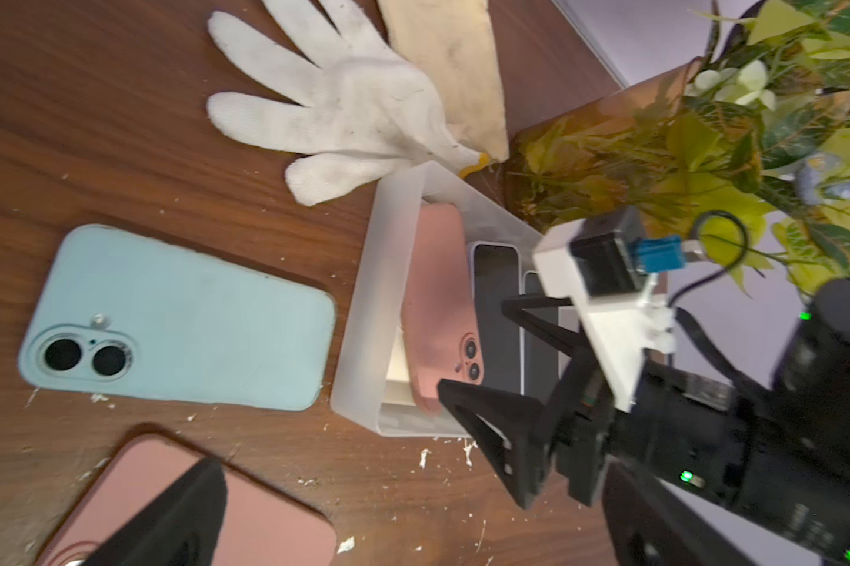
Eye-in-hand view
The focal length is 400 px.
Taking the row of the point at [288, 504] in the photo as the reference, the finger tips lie above it.
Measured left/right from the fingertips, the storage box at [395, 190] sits 0.010 metres to the left.
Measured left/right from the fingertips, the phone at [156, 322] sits 0.135 metres to the left.
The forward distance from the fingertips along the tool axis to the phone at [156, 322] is 0.106 metres.
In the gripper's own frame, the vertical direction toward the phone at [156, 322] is down.
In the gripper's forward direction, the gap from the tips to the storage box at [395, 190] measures 0.221 metres.
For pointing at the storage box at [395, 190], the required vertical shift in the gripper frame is down.
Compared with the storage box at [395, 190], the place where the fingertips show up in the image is lower.
